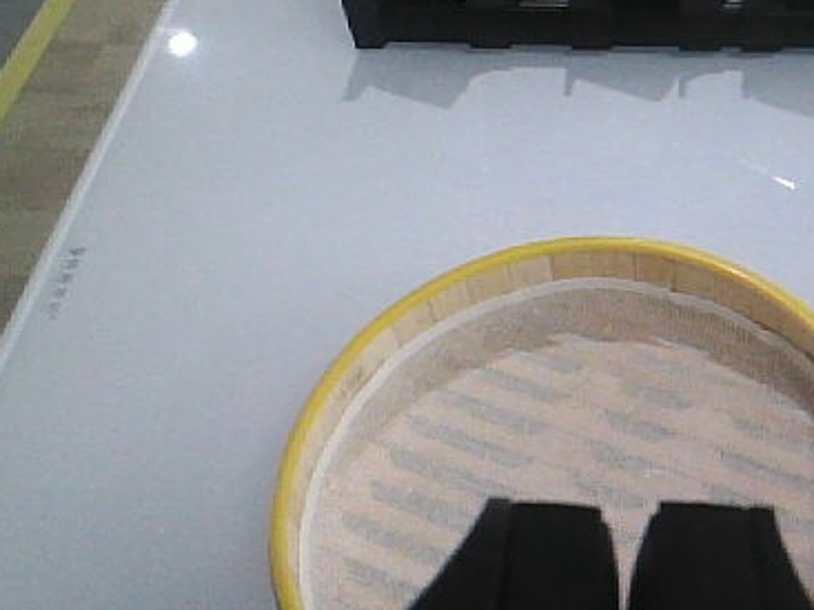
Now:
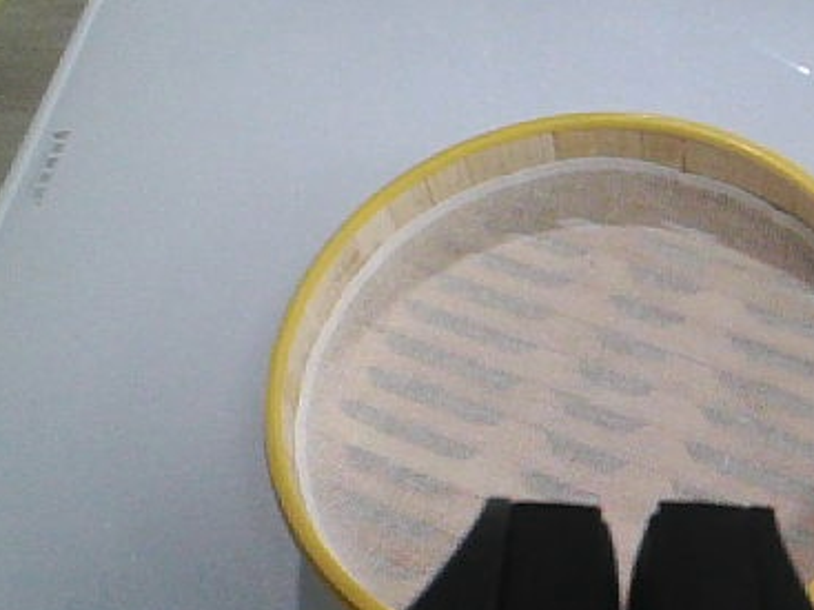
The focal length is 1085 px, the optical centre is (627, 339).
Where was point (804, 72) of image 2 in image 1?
[787, 194]
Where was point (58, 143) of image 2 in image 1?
[74, 259]
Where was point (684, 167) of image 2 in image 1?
[674, 287]
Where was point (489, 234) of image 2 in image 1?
[487, 350]
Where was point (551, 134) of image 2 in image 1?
[548, 256]
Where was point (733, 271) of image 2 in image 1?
[721, 387]
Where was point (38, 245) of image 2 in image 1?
[52, 359]
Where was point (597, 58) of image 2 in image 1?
[592, 179]
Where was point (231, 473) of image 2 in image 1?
[233, 585]
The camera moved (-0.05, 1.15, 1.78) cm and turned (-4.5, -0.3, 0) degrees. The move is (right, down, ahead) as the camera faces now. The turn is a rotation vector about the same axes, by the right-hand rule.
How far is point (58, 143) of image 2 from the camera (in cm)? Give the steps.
Same point in image 1: (74, 259)
Lens distortion: small
With the camera's turn undone = (74, 259) rotated by (4.5, 0.3, 0) degrees = (76, 173)
Parallax in y = 173 − 143 = 30 px
Pixels from centre = 173 − 339 = -166 px
Depth = (focal length × move down − pixels from centre × move ahead) ÷ parallax = (1085 × 1.15 − (-166) × 1.78) ÷ 30 = (1247.75 − (-295.48)) ÷ 30 = 1543.23 ÷ 30 = 51.4 cm
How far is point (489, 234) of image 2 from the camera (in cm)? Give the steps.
Same point in image 1: (487, 350)
Lens distortion: small
With the camera's turn undone = (487, 350) rotated by (4.5, 0.3, 0) degrees = (492, 265)
Parallax in y = 265 − 234 = 31 px
Pixels from centre = 265 − 339 = -74 px
Depth = (focal length × move down − pixels from centre × move ahead) ÷ parallax = (1085 × 1.15 − (-74) × 1.78) ÷ 31 = (1247.75 − (-131.72)) ÷ 31 = 1379.47 ÷ 31 = 44.5 cm
